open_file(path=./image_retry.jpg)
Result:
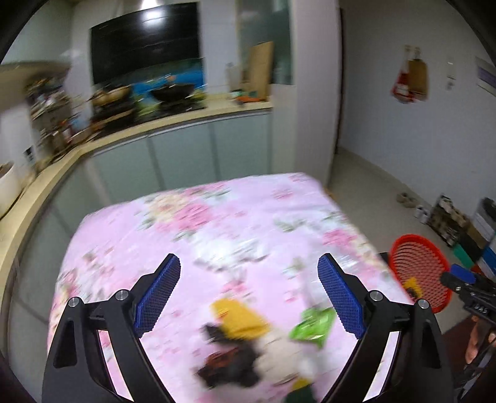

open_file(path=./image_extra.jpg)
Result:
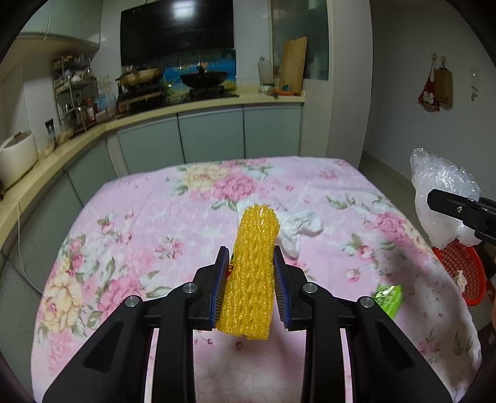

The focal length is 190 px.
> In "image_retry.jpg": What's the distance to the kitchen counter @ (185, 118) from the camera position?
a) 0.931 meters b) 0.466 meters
a) 0.931 meters
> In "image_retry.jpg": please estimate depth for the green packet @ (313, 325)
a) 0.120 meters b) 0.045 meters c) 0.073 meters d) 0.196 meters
d) 0.196 meters
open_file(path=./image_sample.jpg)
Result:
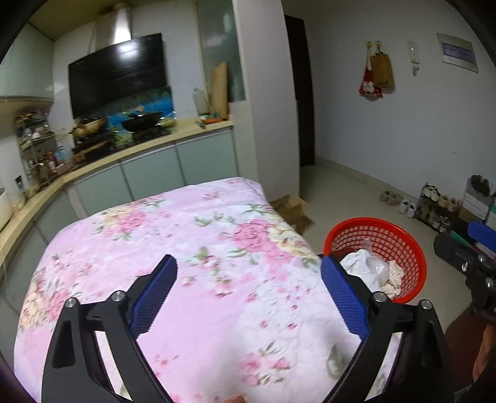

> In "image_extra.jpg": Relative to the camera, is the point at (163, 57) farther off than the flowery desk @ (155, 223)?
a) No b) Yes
b) Yes
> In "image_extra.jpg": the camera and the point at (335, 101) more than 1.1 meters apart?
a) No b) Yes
a) No
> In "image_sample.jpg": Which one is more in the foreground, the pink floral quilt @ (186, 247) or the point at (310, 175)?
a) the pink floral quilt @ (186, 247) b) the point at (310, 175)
a) the pink floral quilt @ (186, 247)
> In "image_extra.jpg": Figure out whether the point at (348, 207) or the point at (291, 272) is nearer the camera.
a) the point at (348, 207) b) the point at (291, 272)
b) the point at (291, 272)
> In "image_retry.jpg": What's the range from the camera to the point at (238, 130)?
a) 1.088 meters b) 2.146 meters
a) 1.088 meters
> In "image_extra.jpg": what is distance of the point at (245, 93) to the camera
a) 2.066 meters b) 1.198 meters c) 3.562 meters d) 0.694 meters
b) 1.198 meters
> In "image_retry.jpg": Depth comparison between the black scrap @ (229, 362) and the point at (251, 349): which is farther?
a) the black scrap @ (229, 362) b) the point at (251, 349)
b) the point at (251, 349)
